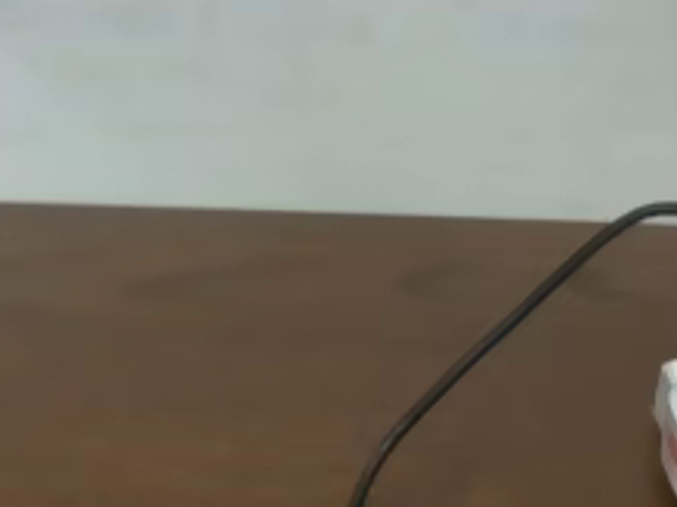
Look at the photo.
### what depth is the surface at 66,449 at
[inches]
16.3 in.

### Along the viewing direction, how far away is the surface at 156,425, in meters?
0.427 m.

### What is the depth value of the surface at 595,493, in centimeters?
37.5 cm.

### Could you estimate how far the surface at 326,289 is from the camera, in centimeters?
53.9 cm.

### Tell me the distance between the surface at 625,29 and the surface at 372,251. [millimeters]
192 mm.

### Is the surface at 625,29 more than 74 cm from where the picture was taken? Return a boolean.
False

